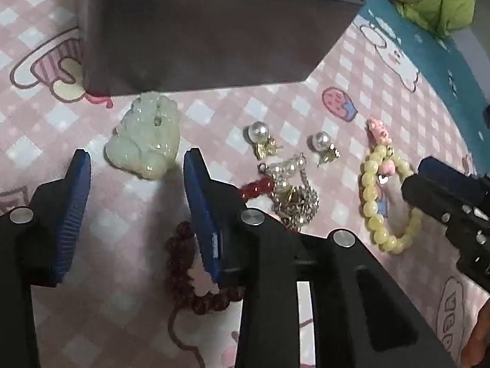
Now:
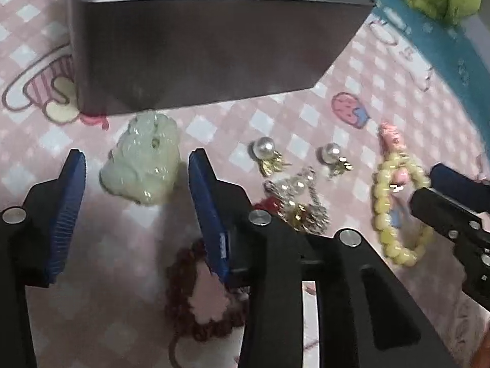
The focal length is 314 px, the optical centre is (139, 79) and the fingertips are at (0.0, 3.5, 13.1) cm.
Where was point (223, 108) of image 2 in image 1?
[220, 94]
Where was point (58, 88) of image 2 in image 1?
[65, 69]
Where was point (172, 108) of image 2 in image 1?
[173, 91]
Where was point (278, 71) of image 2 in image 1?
[273, 64]
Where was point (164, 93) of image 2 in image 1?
[166, 77]
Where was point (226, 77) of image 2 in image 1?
[224, 66]
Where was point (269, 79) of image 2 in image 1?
[264, 71]
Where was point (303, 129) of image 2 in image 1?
[295, 118]
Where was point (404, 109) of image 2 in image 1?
[392, 107]
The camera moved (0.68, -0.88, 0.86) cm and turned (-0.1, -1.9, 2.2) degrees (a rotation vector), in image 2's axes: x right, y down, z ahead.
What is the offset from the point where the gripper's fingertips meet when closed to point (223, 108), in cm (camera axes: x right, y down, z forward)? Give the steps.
Match in image 1: (220, 94)
Lens distortion: small
With the camera's turn undone = (220, 94) rotated by (0.1, 1.9, -2.2) degrees = (232, 90)
Parallax in y = 90 - 108 = -18 px
Pixels from centre = 90 - 79 = 11 px
Depth = (focal length × move down - pixels from centre × move ahead) / parallax = (314 × (-0.88) - 11 × 0.86) / (-18) = (-276.32 - 9.46) / (-18) = -285.78 / (-18) = 15.9 cm
Right of the camera = (x - centre x) × depth / focal length = (223 - 139) × 15.9 / 314 = 4.3 cm
Down from the camera = (y - centre y) × depth / focal length = (108 - 79) × 15.9 / 314 = 1.5 cm
From the fingertips = (right, down, depth) - fingertips = (4.3, 1.5, 15.9) - (0.0, 3.5, 13.1) = (4.3, -2.0, 2.8) cm
Between the fingers? no
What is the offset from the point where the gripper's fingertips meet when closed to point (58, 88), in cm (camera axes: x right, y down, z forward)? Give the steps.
Match in image 1: (65, 69)
Lens distortion: small
With the camera's turn undone = (65, 69) rotated by (0.1, 1.9, -2.2) degrees = (76, 71)
Parallax in x = 76 - 58 = 18 px
Pixels from centre = 76 - 139 = -63 px
Depth = (focal length × move right - pixels from centre × move ahead) / parallax = (314 × 0.68 - (-63) × 0.86) / 18 = (213.52 - (-54.18)) / 18 = 267.7 / 18 = 14.9 cm
Right of the camera ≈ -4.0 cm
Down from the camera ≈ 0.4 cm
From the fingertips = (right, down, depth) - fingertips = (-4.0, 0.4, 14.9) - (0.0, 3.5, 13.1) = (-4.0, -3.1, 1.8) cm
Between the fingers? no
